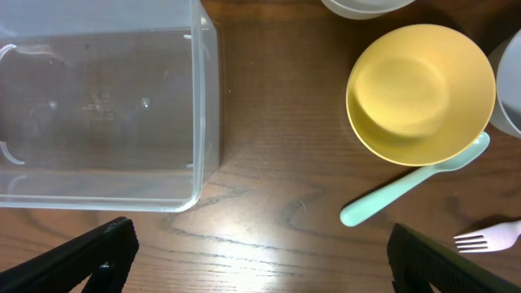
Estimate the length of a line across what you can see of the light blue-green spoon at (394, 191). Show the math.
Physical size: about 16.3 cm
Edge pixels: (341, 221), (489, 140)
Size in the image = sqrt((489 - 341)^2 + (221 - 140)^2) = 169 px
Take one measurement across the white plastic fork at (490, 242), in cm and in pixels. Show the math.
Physical size: about 2.4 cm
Edge pixels: (487, 228), (493, 251)
Size in the image = sqrt((493 - 487)^2 + (251 - 228)^2) = 24 px
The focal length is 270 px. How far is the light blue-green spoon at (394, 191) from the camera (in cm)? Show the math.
Distance = focal length * physical size / size in the image = 270 * 16.3 / 169 = 26.0 cm
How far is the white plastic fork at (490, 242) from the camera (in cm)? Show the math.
Distance = focal length * physical size / size in the image = 270 * 2.4 / 24 = 27.0 cm
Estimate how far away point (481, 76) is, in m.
0.22
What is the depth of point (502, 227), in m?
0.26
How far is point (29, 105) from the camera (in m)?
0.32
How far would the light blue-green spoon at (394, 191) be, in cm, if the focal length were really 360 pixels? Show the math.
Distance = focal length * physical size / size in the image = 360 * 16.3 / 169 = 34.7 cm
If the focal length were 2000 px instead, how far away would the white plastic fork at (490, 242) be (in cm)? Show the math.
Distance = focal length * physical size / size in the image = 2000 * 2.4 / 24 = 200.0 cm
